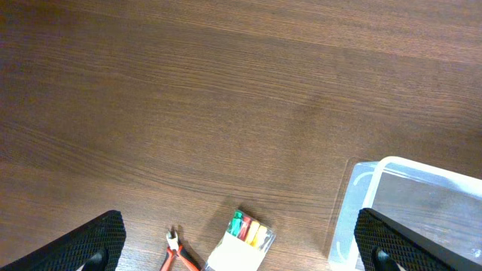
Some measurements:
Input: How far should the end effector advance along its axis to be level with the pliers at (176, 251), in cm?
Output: Approximately 18.7 cm.
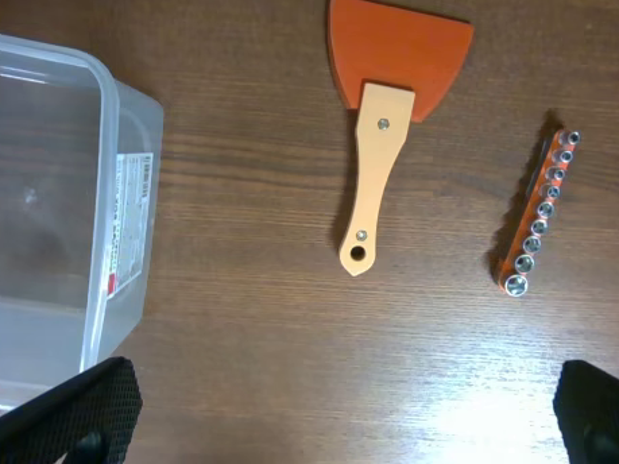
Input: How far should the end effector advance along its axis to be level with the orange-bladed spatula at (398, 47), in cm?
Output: Approximately 24.1 cm.
